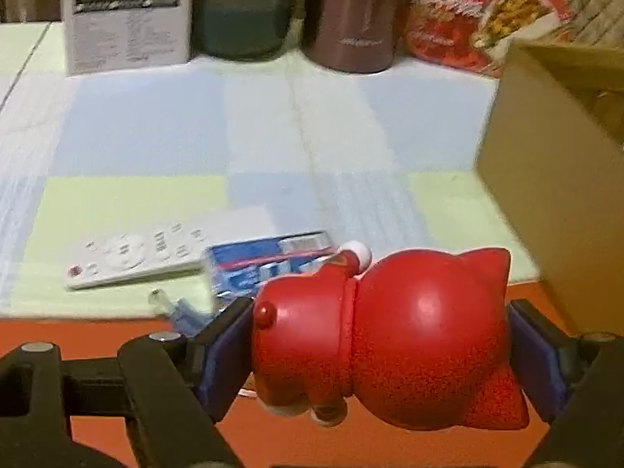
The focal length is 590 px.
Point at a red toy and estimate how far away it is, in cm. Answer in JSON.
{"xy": [410, 336], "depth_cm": 12.2}
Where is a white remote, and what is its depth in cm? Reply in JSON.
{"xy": [170, 248], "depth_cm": 35.5}
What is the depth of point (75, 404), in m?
0.085
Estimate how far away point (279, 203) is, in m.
0.437
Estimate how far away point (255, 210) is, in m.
0.393
